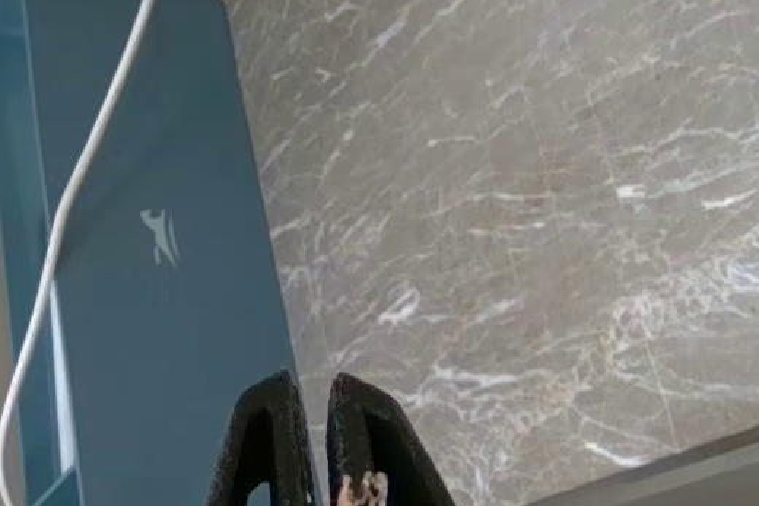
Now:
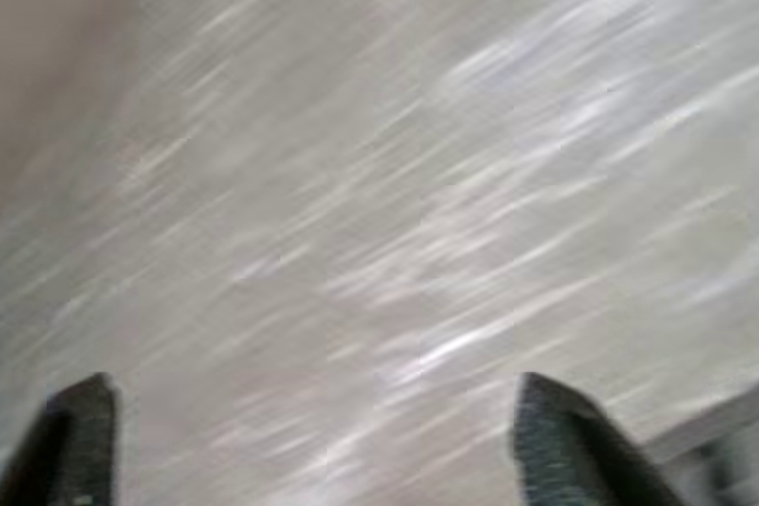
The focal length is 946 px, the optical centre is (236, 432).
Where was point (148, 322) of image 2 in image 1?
[492, 54]
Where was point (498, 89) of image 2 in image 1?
out of view
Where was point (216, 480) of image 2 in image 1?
[596, 254]
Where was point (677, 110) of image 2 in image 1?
out of view
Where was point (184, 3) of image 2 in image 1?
out of view
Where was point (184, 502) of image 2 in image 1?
[545, 281]
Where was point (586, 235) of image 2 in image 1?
out of view
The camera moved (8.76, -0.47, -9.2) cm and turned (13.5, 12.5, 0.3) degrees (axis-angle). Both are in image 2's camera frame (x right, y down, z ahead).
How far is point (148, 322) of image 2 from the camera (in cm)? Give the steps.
In image 1: (492, 54)
Lens distortion: small
With the camera's turn undone = (492, 54) rotated by (-13.5, -12.5, -0.3) degrees = (269, 302)
Shift in x = 269 - 148 = 121 px
Pixels from centre = 269 - 236 = 33 px
Depth = (focal length * move right - pixels from centre * move ahead) / shift = (946 * 8.76 - 33 * (-9.2)) / 121 = (8286.96 - (-303.6)) / 121 = 8590.56 / 121 = 71.0 cm
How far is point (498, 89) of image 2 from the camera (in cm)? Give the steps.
In image 1: out of view, so can't triangulate
Estimated depth ≈ 48.7 cm
